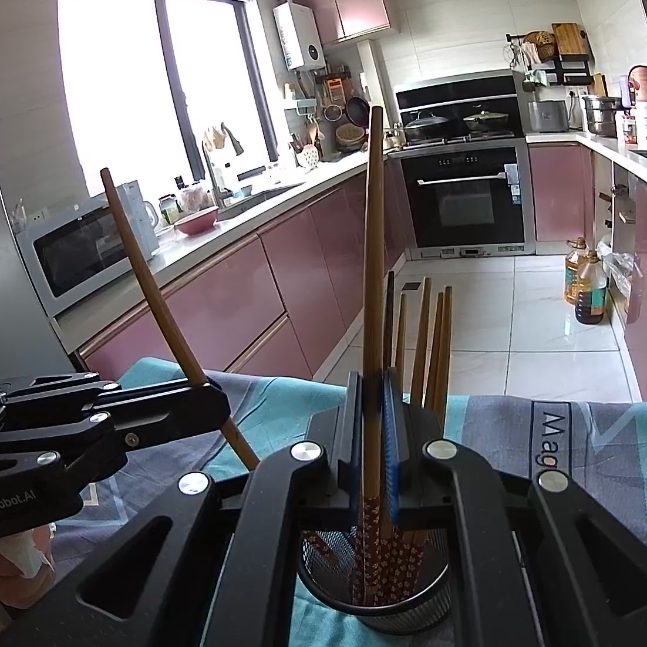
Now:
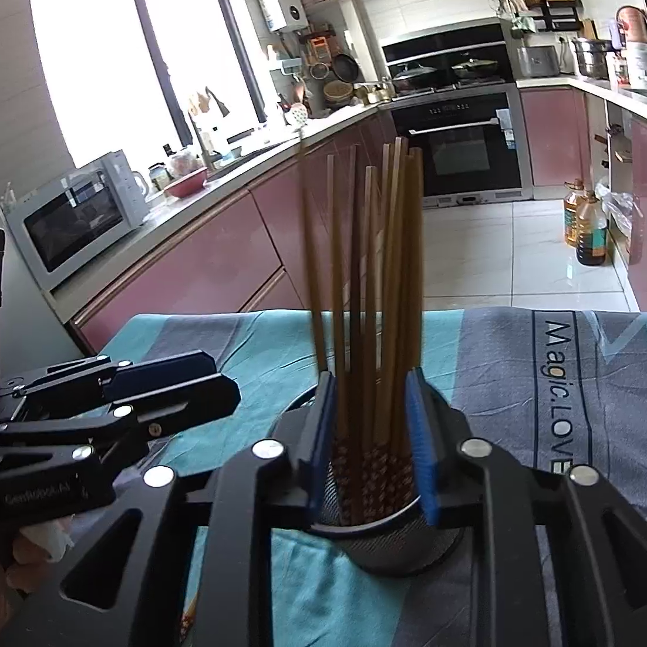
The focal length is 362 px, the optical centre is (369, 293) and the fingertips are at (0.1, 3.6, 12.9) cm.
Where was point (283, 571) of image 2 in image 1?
[296, 626]
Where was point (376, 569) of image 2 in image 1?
[381, 628]
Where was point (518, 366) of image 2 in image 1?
[516, 455]
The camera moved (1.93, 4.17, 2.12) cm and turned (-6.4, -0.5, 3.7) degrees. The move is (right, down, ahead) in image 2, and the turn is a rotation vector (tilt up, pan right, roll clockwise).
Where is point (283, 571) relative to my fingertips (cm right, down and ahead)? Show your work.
Same point in image 1: (296, 626)
Lens distortion: too large to triangulate
Depth ≈ 17.4 cm
Right of the camera ≈ -5.4 cm
Down from the camera ≈ 17.6 cm
Offset = (right, down, depth) - fingertips = (-5.4, 17.6, 17.4) - (0.1, 3.6, 12.9) = (-5.5, 14.0, 4.5) cm
Would the fingertips close on that exact spot? no
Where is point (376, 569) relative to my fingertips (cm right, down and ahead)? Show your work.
Same point in image 1: (381, 628)
Lens distortion: too large to triangulate
Depth ≈ 15.9 cm
Right of the camera ≈ 0.4 cm
Down from the camera ≈ 15.4 cm
Offset = (right, down, depth) - fingertips = (0.4, 15.4, 15.9) - (0.1, 3.6, 12.9) = (0.3, 11.8, 3.0) cm
Would the fingertips close on that exact spot? no
